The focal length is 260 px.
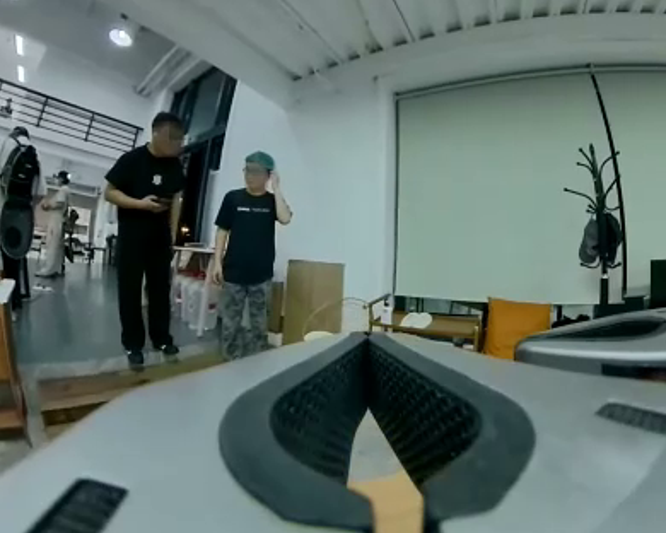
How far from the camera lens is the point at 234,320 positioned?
1785 mm

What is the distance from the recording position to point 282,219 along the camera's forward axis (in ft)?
5.93

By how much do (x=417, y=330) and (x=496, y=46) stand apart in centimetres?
211.9

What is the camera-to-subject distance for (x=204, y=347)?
207.3 centimetres

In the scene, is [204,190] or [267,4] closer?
[267,4]

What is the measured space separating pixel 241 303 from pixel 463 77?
2.52 m

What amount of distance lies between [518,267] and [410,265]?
0.83 m

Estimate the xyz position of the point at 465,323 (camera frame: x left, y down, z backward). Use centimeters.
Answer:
(-80.5, 38.3, -150.6)

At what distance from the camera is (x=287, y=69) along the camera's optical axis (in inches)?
85.85

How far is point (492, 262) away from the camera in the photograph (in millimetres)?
1696

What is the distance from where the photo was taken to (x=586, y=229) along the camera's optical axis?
1090 mm

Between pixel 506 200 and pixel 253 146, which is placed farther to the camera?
pixel 253 146

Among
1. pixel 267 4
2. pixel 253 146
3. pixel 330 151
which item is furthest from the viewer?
pixel 253 146

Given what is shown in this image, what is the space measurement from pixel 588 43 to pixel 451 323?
227.9 cm

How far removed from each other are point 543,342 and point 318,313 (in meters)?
2.21

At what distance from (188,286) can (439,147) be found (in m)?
2.67

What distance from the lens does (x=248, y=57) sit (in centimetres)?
186.6

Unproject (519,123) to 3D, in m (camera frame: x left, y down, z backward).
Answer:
(-1.439, -1.050, -1.476)

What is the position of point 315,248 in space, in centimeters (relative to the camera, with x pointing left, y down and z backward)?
(16.2, -15.7, -233.7)

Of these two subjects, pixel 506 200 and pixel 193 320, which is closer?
pixel 506 200

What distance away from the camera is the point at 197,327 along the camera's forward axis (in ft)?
7.74

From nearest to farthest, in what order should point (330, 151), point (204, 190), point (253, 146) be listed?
point (330, 151)
point (253, 146)
point (204, 190)

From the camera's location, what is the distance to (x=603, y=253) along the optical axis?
3.250ft
